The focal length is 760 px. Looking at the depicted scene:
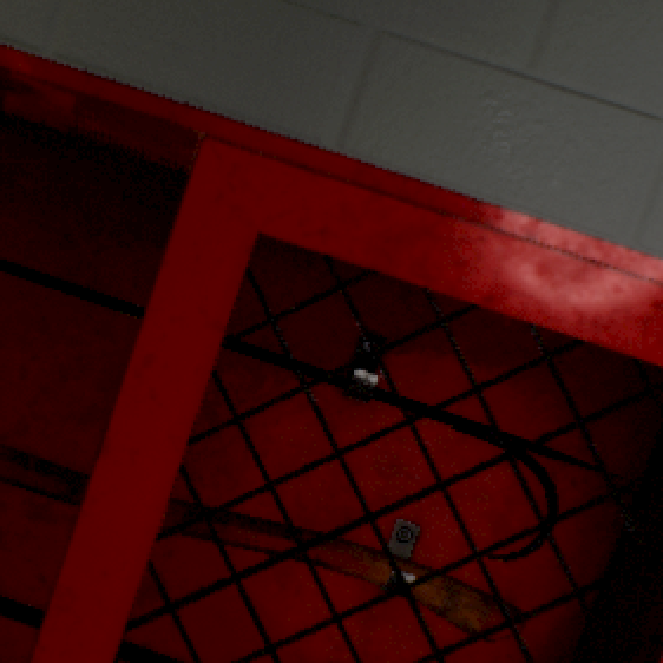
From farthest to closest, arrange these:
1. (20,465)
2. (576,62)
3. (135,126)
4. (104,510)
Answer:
1. (576,62)
2. (20,465)
3. (135,126)
4. (104,510)

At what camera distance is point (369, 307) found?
1010 millimetres

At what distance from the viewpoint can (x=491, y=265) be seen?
2.37 feet

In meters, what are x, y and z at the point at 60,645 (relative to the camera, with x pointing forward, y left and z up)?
(0.70, 0.27, -0.31)

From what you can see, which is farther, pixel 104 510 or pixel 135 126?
pixel 135 126

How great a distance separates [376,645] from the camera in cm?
102

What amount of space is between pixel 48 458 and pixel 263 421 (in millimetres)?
298

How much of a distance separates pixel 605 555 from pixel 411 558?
249mm

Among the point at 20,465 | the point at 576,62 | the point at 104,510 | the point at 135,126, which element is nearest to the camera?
the point at 104,510

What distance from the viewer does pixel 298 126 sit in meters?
1.01

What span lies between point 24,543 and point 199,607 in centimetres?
26

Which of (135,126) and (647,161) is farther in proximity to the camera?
(647,161)

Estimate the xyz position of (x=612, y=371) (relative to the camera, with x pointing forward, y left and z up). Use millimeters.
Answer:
(1036, -352, -54)

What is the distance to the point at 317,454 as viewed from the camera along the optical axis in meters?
1.01

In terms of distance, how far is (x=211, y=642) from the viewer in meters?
1.00

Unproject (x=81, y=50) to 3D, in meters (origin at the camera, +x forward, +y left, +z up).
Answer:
(0.98, 0.34, 0.38)

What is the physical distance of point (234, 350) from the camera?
3.15 feet

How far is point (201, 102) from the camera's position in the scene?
1.00 m

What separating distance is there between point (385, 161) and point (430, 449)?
0.38m

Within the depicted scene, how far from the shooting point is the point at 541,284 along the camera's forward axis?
73cm

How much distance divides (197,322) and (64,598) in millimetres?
298

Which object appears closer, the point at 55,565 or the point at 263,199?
the point at 263,199

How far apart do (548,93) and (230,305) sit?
57cm
